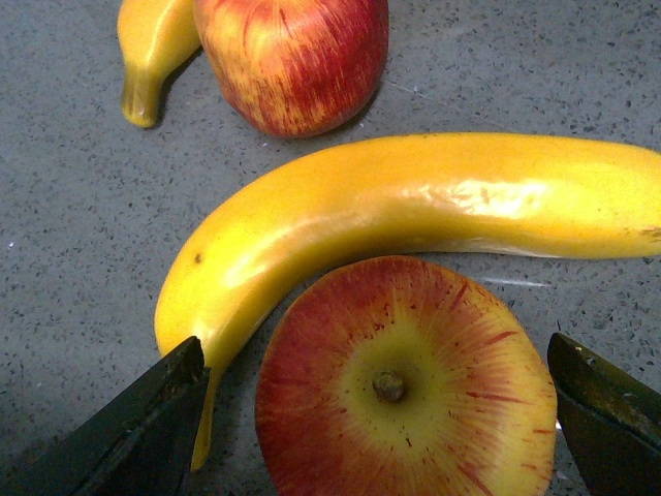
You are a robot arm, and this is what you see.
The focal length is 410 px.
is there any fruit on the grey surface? yes, there is
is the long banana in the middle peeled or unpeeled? it's unpeeled.
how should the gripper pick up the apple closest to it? close the fingers gently around both sides of the apple, taking care not to catch the banana next to it.
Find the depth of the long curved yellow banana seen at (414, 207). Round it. about 0.13m
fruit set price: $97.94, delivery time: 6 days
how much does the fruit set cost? the fruit set costs $97.94.
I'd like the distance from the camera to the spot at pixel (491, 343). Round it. about 0.08m
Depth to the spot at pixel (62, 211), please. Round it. about 0.20m
